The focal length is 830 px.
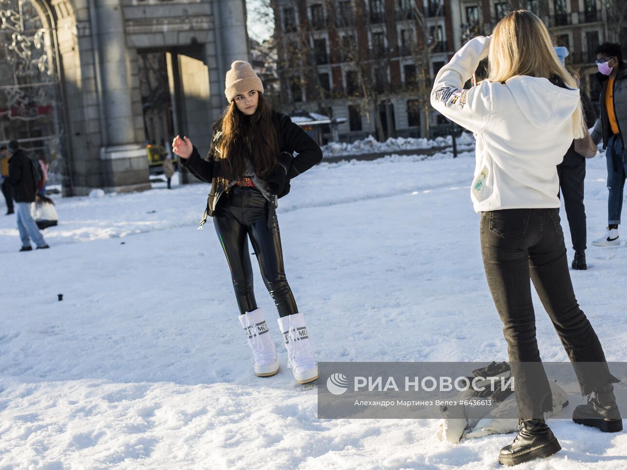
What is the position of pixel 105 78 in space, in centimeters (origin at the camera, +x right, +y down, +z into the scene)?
(-534, -404, 2128)

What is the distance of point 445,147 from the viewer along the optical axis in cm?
3603

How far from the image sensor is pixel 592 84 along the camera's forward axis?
6052 cm

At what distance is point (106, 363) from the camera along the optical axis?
18.0 ft

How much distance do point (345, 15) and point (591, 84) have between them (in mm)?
20387

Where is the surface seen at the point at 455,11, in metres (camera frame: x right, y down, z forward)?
(10.49, -16.48, 60.79)

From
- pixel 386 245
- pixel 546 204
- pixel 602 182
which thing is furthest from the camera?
pixel 602 182

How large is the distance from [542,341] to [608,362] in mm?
546

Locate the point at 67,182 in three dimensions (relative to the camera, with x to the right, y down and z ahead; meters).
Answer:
(-6.83, -1.46, 22.96)

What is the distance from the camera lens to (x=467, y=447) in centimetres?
345

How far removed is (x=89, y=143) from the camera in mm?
21874

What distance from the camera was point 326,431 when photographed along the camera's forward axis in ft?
12.6

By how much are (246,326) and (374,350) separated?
82 cm

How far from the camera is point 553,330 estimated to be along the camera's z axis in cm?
514

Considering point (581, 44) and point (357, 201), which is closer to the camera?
point (357, 201)

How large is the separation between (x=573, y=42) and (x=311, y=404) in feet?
199

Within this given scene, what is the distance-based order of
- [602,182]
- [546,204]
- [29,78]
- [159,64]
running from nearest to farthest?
[546,204]
[602,182]
[29,78]
[159,64]

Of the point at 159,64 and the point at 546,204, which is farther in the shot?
the point at 159,64

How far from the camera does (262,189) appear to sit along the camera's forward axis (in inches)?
185

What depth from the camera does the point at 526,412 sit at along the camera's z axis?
3279 millimetres

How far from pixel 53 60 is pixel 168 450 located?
20055 mm

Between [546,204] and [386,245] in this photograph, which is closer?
[546,204]

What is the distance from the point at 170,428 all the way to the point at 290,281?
3.80 metres
